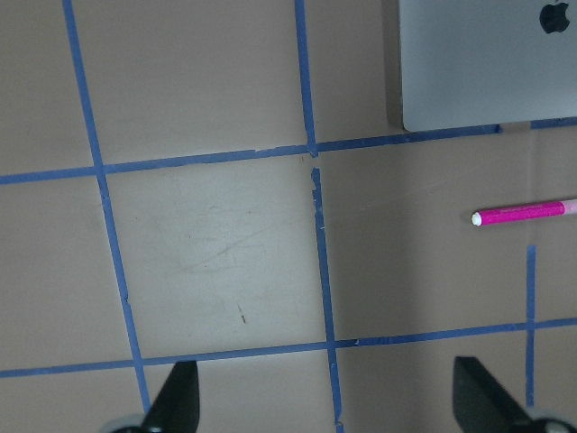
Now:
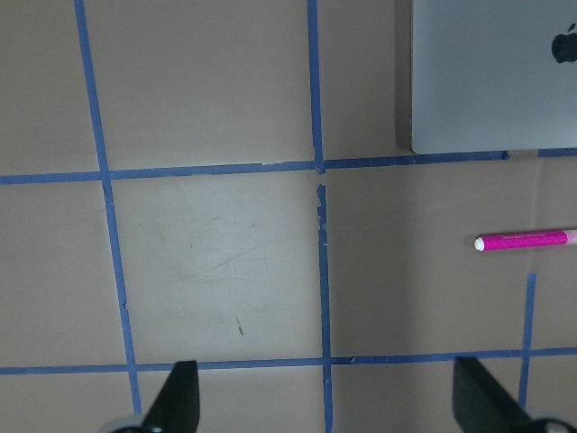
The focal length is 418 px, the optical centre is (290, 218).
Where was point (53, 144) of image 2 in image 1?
[46, 142]
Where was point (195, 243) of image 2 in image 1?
[193, 233]
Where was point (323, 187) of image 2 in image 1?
[317, 170]
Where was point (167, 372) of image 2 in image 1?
[171, 367]
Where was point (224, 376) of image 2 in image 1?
[230, 366]
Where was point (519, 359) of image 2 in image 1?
[524, 332]
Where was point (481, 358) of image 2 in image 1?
[485, 334]
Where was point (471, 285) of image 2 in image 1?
[471, 261]
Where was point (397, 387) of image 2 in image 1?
[402, 367]
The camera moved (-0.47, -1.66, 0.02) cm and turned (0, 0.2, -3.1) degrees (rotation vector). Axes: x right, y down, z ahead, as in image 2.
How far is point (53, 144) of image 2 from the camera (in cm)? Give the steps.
In image 1: (46, 142)
Lens distortion: small
With the camera's turn undone = (46, 142) rotated by (0, -0.2, 3.1) degrees = (49, 129)
Parallax in y = 129 - 144 = -15 px
Pixels from centre = 129 - 218 = -89 px
Depth = (focal length * move down - pixels from centre * move ahead) / parallax = (418 * (-1.66) - (-89) * 0.02) / (-15) = (-693.88 - (-1.78)) / (-15) = -692.1 / (-15) = 46.1 cm
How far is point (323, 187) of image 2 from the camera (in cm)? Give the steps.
In image 1: (317, 170)
Lens distortion: small
With the camera's turn undone = (317, 170) rotated by (0, -0.2, 3.1) degrees = (318, 172)
Parallax in y = 172 - 187 = -15 px
Pixels from centre = 172 - 218 = -46 px
Depth = (focal length * move down - pixels from centre * move ahead) / parallax = (418 * (-1.66) - (-46) * 0.02) / (-15) = (-693.88 - (-0.92)) / (-15) = -692.96 / (-15) = 46.2 cm
